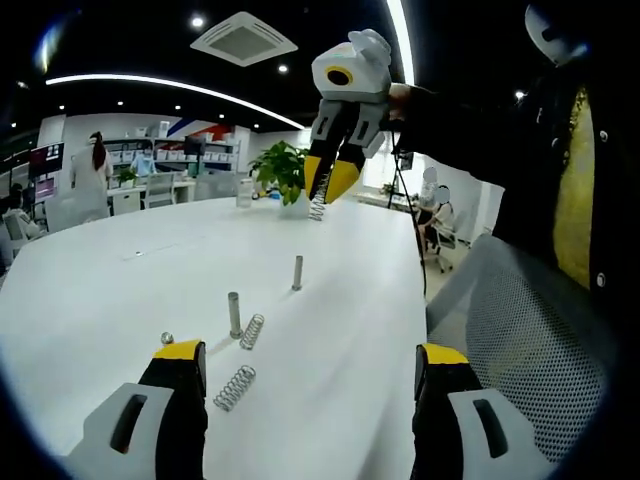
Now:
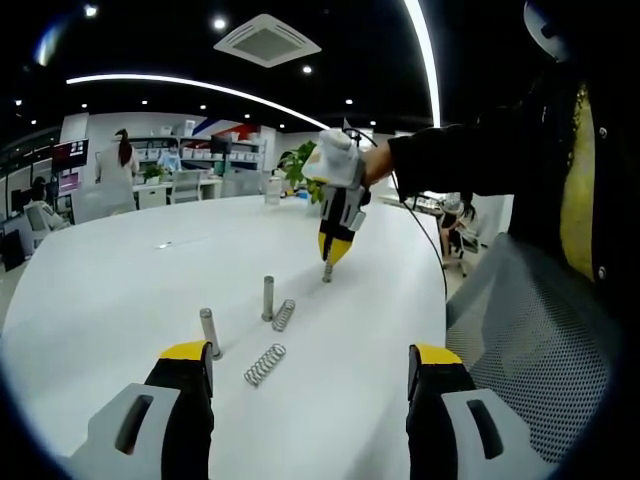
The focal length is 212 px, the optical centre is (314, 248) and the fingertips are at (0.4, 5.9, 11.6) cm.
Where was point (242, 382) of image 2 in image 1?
[213, 407]
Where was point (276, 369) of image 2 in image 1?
[247, 392]
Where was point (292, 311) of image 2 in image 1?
[261, 327]
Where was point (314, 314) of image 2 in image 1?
[285, 328]
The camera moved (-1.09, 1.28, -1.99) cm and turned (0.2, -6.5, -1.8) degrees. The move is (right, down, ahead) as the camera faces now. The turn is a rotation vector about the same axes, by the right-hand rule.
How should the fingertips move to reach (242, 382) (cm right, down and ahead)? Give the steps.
In image 1: (213, 407)
Lens distortion: too large to triangulate
Depth by eye: about 15.9 cm
Right of the camera: about -6.6 cm
Down from the camera: about 12.3 cm
Offset = (right, down, depth) - fingertips = (-6.6, 12.3, 15.9) - (0.4, 5.9, 11.6) = (-7.0, 6.4, 4.3) cm
Would closing now pinch that exact spot? no
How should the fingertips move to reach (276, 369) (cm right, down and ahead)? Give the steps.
In image 1: (247, 392)
Lens distortion: too large to triangulate
Depth by eye: about 18.2 cm
Right of the camera: about -3.7 cm
Down from the camera: about 11.9 cm
Offset = (right, down, depth) - fingertips = (-3.7, 11.9, 18.2) - (0.4, 5.9, 11.6) = (-4.1, 6.0, 6.6) cm
Would closing now pinch that exact spot? no
